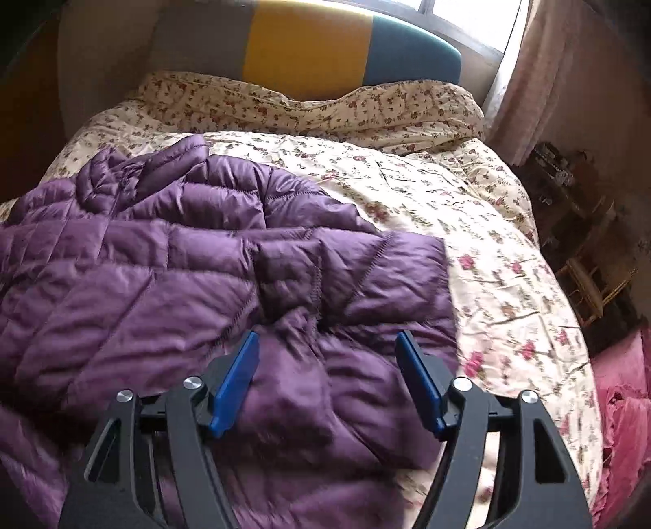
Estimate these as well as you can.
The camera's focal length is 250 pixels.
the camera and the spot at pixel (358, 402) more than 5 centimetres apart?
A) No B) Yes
B)
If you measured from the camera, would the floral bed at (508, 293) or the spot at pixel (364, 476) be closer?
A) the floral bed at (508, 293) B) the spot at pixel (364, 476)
B)
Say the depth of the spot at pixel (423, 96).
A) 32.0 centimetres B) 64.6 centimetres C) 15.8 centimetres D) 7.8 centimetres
B)
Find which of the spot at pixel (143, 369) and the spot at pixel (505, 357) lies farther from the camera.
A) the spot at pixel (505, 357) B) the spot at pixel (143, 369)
A)
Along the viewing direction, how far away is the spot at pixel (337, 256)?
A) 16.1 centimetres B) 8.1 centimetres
A)
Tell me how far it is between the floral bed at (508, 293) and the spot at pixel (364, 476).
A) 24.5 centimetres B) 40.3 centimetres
A)
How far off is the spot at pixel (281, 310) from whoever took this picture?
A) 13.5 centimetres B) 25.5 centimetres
A)
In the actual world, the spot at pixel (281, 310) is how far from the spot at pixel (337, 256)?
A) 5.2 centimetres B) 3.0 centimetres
A)
